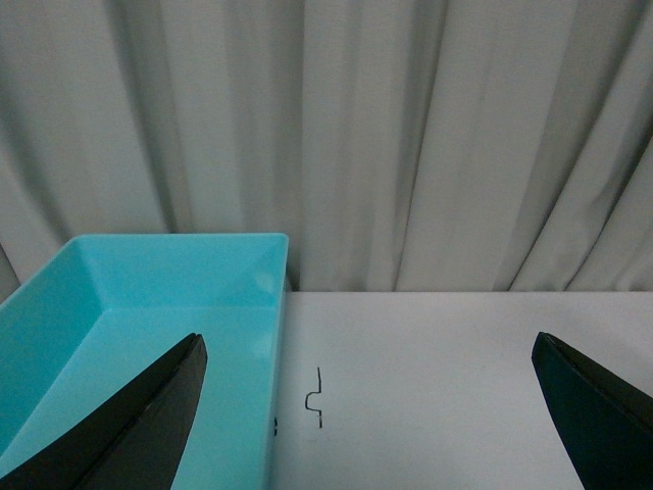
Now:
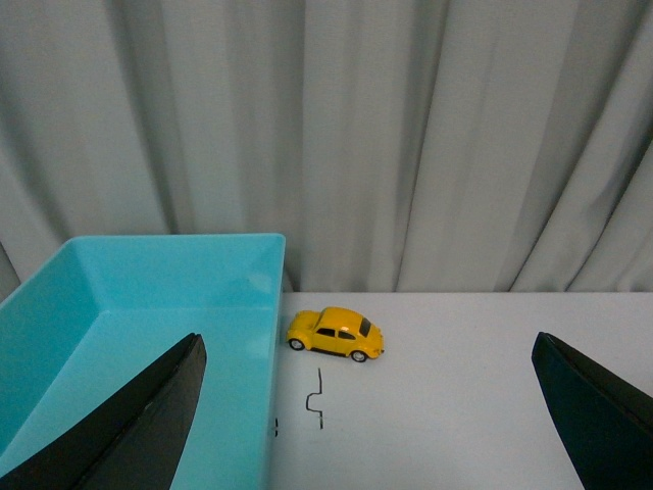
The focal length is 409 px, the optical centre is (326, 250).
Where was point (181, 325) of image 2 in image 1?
[182, 324]
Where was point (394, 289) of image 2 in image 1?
[393, 288]
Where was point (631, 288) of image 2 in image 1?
[629, 287]
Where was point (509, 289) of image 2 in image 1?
[508, 288]
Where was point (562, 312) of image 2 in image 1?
[562, 311]
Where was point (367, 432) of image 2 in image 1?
[367, 431]
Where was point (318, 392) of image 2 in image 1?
[318, 391]
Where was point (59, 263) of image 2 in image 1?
[60, 263]
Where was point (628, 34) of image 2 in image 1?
[627, 33]
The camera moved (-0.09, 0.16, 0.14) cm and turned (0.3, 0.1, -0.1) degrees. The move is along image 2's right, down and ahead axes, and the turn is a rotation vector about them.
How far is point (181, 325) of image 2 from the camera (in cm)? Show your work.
Same point in image 1: (182, 324)
Lens distortion: small
With the camera's turn undone = (182, 324) rotated by (-0.3, -0.1, 0.1) degrees = (181, 326)
Disparity in y = 326 − 325 = 1 px, too small to triangulate
Depth ≈ 47.5 cm
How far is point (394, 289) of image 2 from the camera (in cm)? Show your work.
Same point in image 1: (393, 288)
Lens distortion: small
With the camera's turn undone = (393, 288) rotated by (-0.3, -0.1, 0.1) degrees = (392, 290)
Disparity in x = 392 − 394 = -2 px, too small to triangulate
Depth ≈ 54.1 cm
